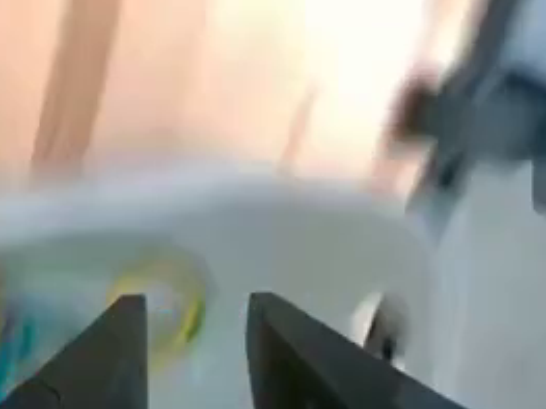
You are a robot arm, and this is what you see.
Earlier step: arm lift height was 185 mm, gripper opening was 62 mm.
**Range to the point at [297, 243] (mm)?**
~242 millimetres.

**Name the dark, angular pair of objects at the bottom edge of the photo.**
Gripper fingers

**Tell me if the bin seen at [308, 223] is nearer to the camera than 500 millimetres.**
Yes.

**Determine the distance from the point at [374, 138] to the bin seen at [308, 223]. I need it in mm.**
~38 millimetres.

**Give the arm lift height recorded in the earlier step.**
185 mm

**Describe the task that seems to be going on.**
The gripper seems to be reaching into a pale container to pick up or place an item.

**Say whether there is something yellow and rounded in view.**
Yes, there is a blurry yellow, rounded object in view.

